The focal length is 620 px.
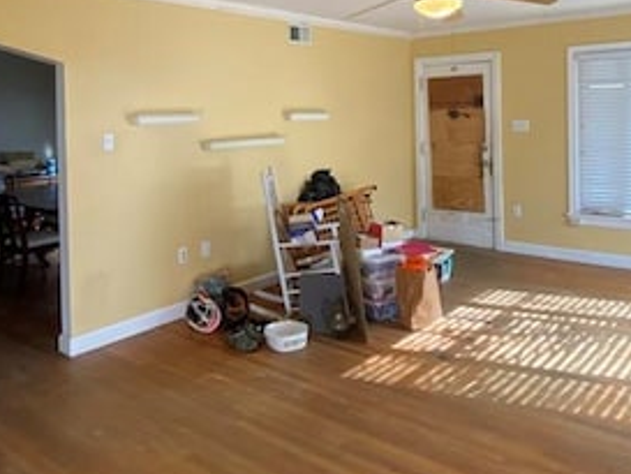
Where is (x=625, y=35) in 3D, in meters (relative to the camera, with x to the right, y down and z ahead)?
(2.81, -1.86, 5.58)

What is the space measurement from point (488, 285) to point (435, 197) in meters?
1.79

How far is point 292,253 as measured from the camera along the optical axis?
5.05 m

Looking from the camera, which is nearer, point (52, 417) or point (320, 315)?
point (52, 417)

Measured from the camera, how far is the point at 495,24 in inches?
246

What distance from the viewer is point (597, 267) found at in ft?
20.3

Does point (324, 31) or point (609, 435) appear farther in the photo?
point (324, 31)

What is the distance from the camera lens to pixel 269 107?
5.35 meters

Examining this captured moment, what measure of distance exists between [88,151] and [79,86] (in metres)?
0.43

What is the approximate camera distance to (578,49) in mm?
5857

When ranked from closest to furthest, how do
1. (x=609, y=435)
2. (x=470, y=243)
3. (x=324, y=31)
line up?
1. (x=609, y=435)
2. (x=324, y=31)
3. (x=470, y=243)

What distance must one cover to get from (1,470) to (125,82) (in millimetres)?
2436

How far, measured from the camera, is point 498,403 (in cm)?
352

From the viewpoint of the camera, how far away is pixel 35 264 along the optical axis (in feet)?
21.3

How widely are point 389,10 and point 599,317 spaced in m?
3.00

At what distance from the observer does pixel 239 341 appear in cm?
427

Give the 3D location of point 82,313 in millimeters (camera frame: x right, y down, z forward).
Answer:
(-1540, 459, 4183)

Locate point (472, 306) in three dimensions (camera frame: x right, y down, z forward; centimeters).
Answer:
(121, 48, 512)

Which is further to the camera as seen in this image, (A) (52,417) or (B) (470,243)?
(B) (470,243)

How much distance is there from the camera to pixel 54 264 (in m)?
6.54

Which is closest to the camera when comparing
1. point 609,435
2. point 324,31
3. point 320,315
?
point 609,435

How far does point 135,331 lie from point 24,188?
2.78 meters

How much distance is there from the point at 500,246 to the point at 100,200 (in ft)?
14.1
